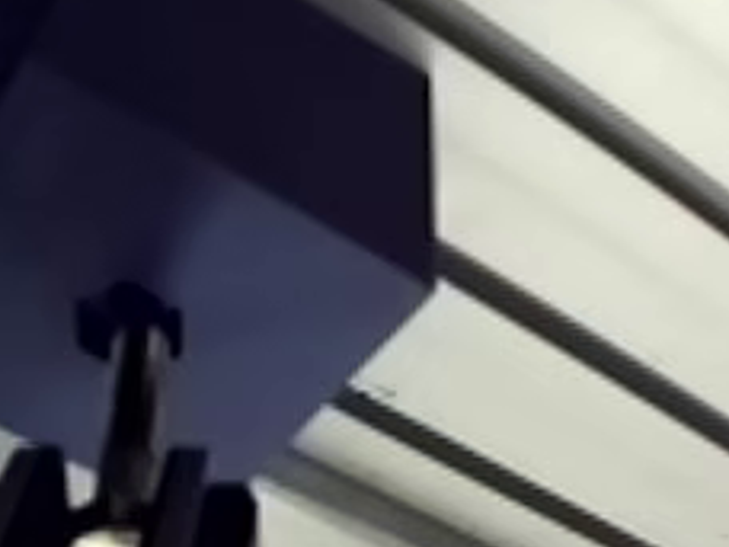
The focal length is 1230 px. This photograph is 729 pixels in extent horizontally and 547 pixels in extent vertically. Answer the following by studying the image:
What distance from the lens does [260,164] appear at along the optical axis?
0.192 metres

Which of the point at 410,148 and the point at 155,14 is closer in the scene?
the point at 155,14

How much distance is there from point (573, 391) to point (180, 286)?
139 millimetres

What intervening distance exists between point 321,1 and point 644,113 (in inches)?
2.84

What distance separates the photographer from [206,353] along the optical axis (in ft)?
0.682

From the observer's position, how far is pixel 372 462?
0.326 m

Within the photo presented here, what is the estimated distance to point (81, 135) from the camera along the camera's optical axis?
7.14 inches

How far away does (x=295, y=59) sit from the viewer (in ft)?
0.725

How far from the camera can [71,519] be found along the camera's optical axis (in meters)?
0.166

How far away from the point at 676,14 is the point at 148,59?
11.1cm

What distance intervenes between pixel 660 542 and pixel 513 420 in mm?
67

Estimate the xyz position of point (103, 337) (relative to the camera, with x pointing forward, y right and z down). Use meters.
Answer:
(0.206, -0.044, 0.011)

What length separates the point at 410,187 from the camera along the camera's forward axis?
0.216 meters

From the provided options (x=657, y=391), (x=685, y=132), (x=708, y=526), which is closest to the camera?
(x=685, y=132)

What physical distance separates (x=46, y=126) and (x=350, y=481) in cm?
17.7

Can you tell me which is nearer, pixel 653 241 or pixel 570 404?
pixel 653 241

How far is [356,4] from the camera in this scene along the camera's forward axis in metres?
0.243

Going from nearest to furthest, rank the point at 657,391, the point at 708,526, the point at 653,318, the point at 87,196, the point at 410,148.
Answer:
the point at 87,196
the point at 410,148
the point at 653,318
the point at 657,391
the point at 708,526

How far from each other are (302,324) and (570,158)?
0.089m

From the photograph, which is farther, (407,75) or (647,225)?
(647,225)

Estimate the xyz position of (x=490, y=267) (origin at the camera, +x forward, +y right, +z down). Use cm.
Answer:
(28.4, 2.9, -0.2)

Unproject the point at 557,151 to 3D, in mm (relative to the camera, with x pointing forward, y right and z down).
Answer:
(264, 42, -27)

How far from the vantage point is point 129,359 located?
7.60 inches
